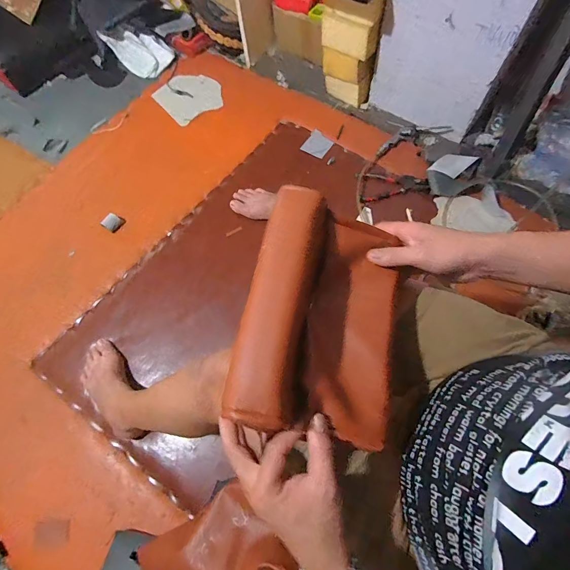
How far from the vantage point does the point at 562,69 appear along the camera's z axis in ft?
2.685

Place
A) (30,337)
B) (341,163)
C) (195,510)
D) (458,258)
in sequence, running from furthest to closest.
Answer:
(341,163) → (30,337) → (195,510) → (458,258)

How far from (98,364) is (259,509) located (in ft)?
2.016

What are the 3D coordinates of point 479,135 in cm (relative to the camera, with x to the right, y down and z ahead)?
(55.1, -42.2, 95.3)

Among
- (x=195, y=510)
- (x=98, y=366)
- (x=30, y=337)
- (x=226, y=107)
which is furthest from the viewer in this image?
(x=226, y=107)

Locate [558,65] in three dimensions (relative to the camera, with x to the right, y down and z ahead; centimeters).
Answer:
(66.1, -53.0, 81.5)

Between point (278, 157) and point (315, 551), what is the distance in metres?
0.947

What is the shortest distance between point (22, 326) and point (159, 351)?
14.79 inches

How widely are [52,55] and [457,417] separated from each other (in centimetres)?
159.1

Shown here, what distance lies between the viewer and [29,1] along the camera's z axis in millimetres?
1135

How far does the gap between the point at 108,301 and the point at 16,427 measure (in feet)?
1.109

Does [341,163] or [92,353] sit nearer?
[92,353]

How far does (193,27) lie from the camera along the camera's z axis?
117.8 cm

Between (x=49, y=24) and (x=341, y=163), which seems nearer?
(x=341, y=163)

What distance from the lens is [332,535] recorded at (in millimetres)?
303

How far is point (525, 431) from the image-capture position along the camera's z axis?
0.307 m

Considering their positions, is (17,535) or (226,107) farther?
(226,107)

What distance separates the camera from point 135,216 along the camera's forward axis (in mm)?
985

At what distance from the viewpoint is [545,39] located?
2.558ft

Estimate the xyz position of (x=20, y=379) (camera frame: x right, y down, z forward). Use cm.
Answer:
(-63.6, 22.6, 81.1)

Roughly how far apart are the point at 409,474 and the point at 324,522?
0.134m

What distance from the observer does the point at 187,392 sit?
1.639ft

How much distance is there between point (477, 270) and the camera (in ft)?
1.291
